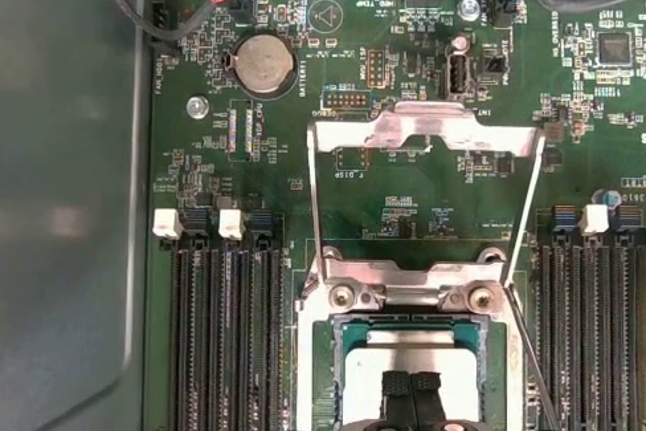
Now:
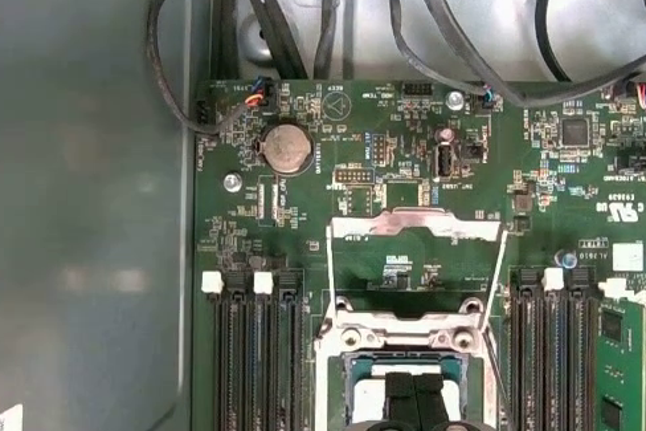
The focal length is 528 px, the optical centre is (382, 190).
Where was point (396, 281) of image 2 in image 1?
[398, 228]
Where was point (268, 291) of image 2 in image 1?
[237, 234]
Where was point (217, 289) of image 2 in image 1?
[174, 232]
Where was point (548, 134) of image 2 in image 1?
[582, 50]
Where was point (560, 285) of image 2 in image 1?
[604, 226]
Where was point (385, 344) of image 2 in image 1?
[385, 304]
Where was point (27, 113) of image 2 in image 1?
out of view
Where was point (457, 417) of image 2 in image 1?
[474, 395]
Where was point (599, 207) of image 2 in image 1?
[644, 138]
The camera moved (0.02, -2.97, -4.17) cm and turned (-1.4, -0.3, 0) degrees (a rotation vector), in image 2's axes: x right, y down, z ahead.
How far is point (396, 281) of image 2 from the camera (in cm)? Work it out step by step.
Match in image 1: (398, 228)
Lens distortion: small
With the camera's turn undone = (398, 228) rotated by (1.4, 0.3, 0) degrees = (401, 215)
Parallax in y = 215 - 281 = -66 px
Pixels from centre = 215 - 190 = 25 px
Depth = (focal length × move down - pixels from centre × move ahead) / parallax = (528 × (-2.97) - 25 × (-4.17)) / (-66) = (-1568.16 - (-104.25)) / (-66) = -1463.91 / (-66) = 22.2 cm
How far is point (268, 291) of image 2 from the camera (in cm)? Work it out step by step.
Match in image 1: (237, 234)
Lens distortion: small
With the camera's turn undone = (237, 234) rotated by (1.4, 0.3, 0) degrees = (240, 221)
Parallax in y = 221 - 291 = -70 px
Pixels from centre = 221 - 190 = 31 px
Depth = (focal length × move down - pixels from centre × move ahead) / parallax = (528 × (-2.97) - 31 × (-4.17)) / (-70) = (-1568.16 - (-129.27)) / (-70) = -1438.89 / (-70) = 20.6 cm
